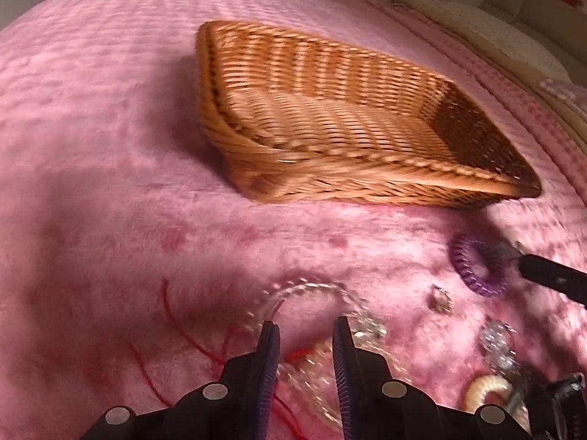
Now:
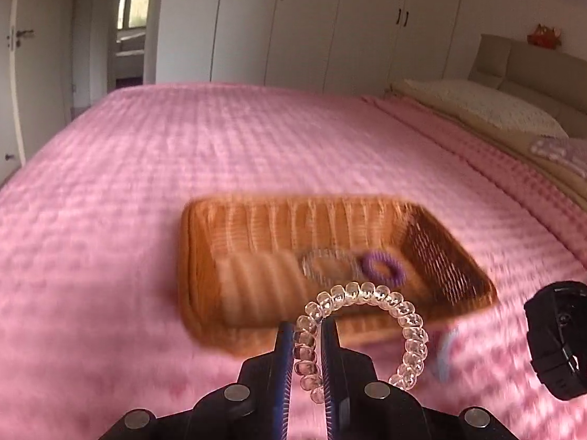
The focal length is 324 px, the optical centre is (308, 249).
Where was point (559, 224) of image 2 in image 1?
[563, 159]
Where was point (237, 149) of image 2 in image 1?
[244, 12]
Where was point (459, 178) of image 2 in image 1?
[470, 88]
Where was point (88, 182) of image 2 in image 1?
[70, 31]
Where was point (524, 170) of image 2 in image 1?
[531, 101]
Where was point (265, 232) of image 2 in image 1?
[289, 73]
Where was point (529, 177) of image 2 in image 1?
[535, 108]
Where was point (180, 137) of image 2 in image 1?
out of view
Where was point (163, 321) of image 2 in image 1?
[156, 153]
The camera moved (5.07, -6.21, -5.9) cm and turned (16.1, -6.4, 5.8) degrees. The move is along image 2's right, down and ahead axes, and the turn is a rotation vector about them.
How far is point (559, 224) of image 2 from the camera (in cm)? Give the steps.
Match in image 1: (563, 159)
Lens distortion: too large to triangulate
Estimated depth ≈ 62.4 cm
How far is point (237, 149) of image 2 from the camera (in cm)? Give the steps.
Match in image 1: (244, 12)
Lens distortion: too large to triangulate
Estimated depth ≈ 60.7 cm
